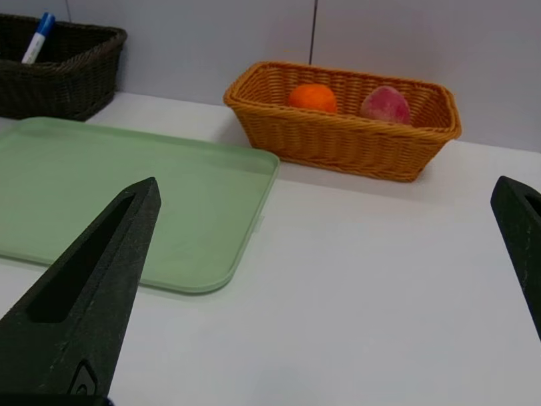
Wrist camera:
- Out of the orange basket at (344,142) and the marker, which is closer in?
- The orange basket.
- What's the overall length of the orange basket at (344,142), in cm? Roughly is fine.
- 27cm.
- Report the depth value at the tray at (6,202). (Unit: cm) Roughly is fine.
- 46cm.
